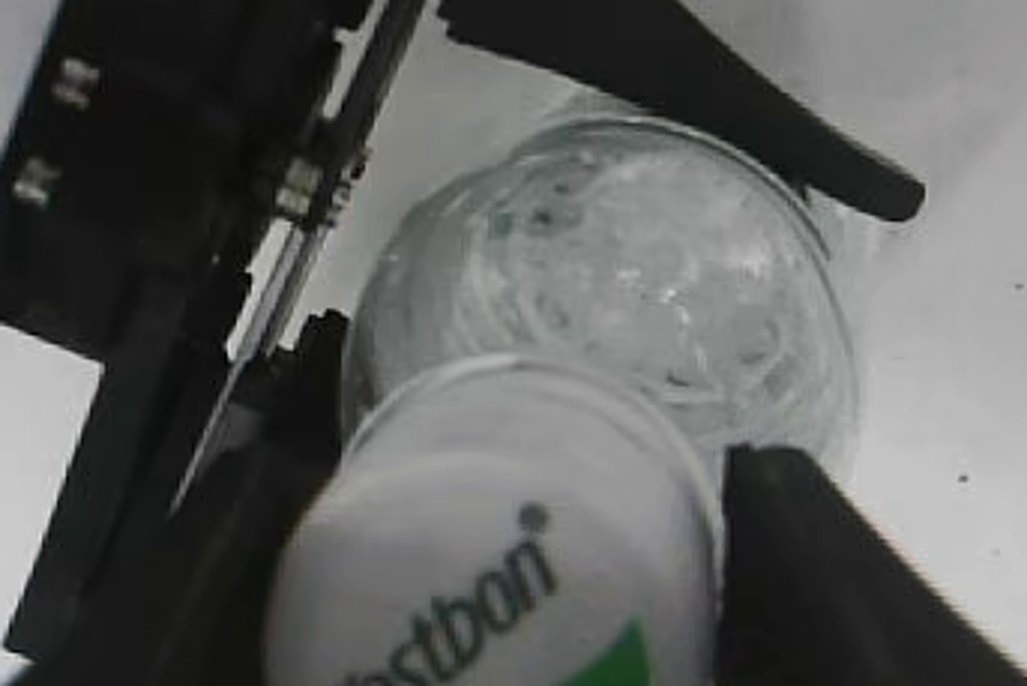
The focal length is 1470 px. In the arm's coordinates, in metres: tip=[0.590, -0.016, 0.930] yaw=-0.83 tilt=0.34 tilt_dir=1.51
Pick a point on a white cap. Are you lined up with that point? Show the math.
White cap: pixel (498, 594)
Going straight down, the gripper lands at: (514, 561)
Gap right in the image ≈ 0.006 m
Gap up in the image ≈ 0.011 m, after correcting for the viewing angle (in raw pixels, the point is below the landing spot)
Image right, in the arm's axes = (cos(yaw), sin(yaw)) = (cos(-0.83), sin(-0.83)) = (0.675, -0.738)
Image up, in the arm's axes = (-sin(yaw), cos(yaw)) = (0.738, 0.675)
Move = gap right · image right + gap up · image up = 0.006 · (0.675, -0.738) + 0.011 · (0.738, 0.675) = (0.012, 0.003) m
Goal = tip + move = (0.590, -0.016) + (0.012, 0.003) = (0.602, -0.013) m
Length of the move = √(0.012² + 0.003²) = 0.012 m
Lined up (within 0.02 m)? 0.012 < 0.02, so yes
